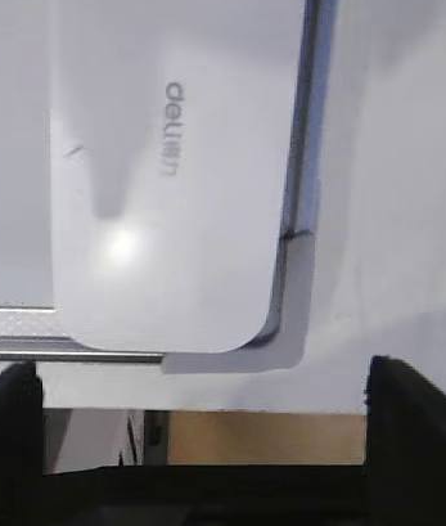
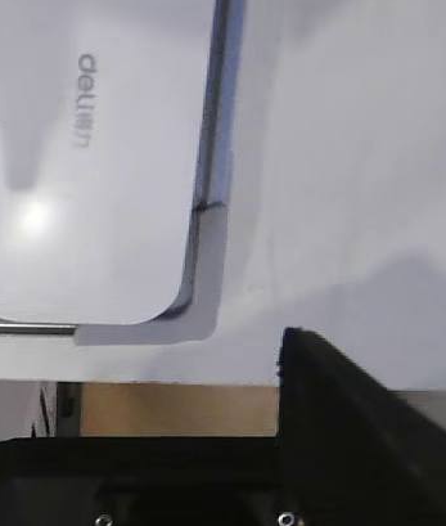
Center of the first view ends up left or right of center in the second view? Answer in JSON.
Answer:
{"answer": "left"}
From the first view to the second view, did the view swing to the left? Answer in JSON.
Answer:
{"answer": "no"}
